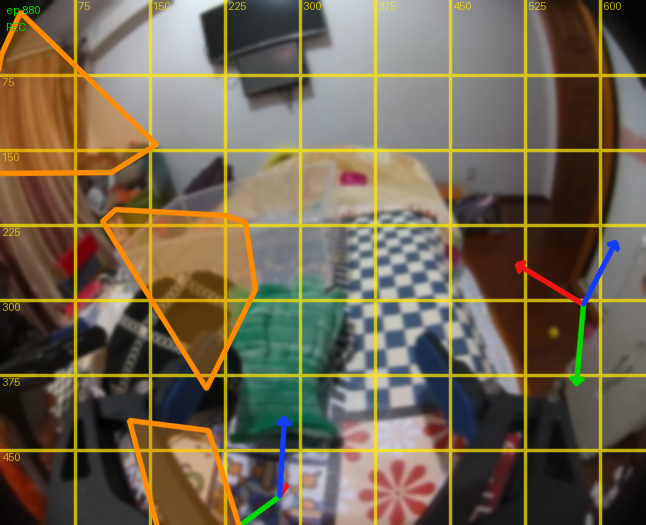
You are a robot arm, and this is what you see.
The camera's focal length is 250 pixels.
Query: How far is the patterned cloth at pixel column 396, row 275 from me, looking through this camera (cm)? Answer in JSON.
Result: {"result_cm": 21.9}
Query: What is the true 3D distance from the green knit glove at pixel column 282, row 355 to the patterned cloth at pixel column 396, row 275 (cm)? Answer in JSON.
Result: {"result_cm": 13.4}
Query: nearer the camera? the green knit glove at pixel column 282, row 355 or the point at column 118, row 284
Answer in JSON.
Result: {"result": "green knit glove at pixel column 282, row 355"}
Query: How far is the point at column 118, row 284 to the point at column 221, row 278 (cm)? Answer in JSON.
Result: {"result_cm": 32.5}
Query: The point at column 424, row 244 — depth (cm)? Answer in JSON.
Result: {"result_cm": 24.3}
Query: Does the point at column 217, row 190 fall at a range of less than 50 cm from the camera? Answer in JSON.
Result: {"result": true}
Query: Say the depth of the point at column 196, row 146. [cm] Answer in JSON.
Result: {"result_cm": 147.9}
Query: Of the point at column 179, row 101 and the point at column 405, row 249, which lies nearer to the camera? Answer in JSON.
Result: {"result": "point at column 405, row 249"}
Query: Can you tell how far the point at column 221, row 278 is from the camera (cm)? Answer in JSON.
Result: {"result_cm": 17.9}
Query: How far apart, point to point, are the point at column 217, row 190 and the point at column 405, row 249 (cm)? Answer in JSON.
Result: {"result_cm": 27.3}
